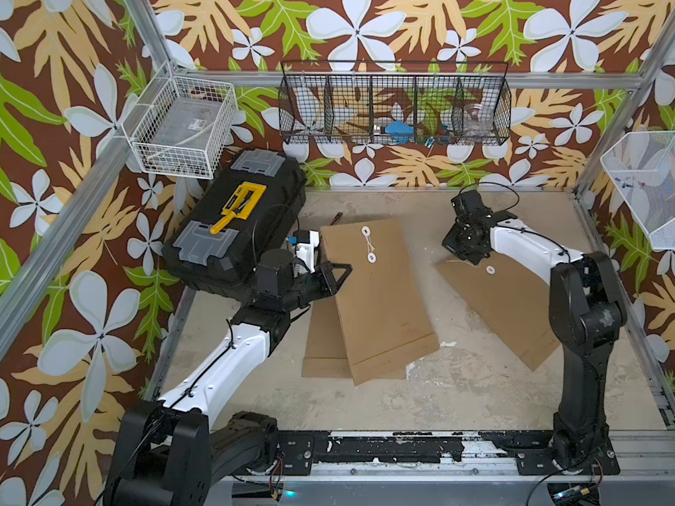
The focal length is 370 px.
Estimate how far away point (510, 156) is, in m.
1.173
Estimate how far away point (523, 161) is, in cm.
118.7
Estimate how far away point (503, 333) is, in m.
0.923
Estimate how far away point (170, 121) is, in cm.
88.5
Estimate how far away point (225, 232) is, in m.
0.890
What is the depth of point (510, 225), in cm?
70.7
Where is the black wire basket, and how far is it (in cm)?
(350, 114), 101.0 cm
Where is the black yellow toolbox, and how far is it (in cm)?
(211, 250), 85.7 cm
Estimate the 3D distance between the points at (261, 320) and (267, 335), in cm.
3.1
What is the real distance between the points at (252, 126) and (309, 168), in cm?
21.8
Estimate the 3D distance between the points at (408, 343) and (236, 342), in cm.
42.2
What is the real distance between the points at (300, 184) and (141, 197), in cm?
39.5
